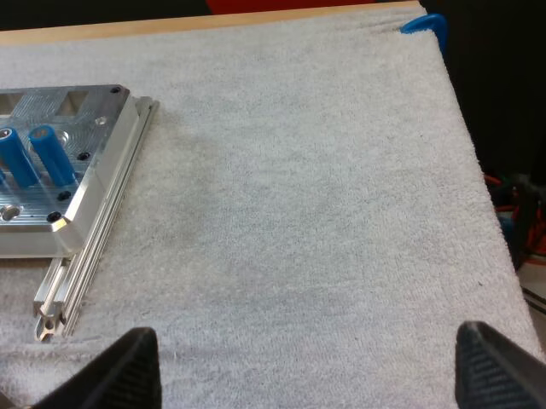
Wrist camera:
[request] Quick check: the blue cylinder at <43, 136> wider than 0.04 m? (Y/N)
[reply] N.
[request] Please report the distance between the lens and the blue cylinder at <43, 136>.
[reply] About 39.9 cm.
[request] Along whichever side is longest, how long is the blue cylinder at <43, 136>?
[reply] About 4.9 cm.
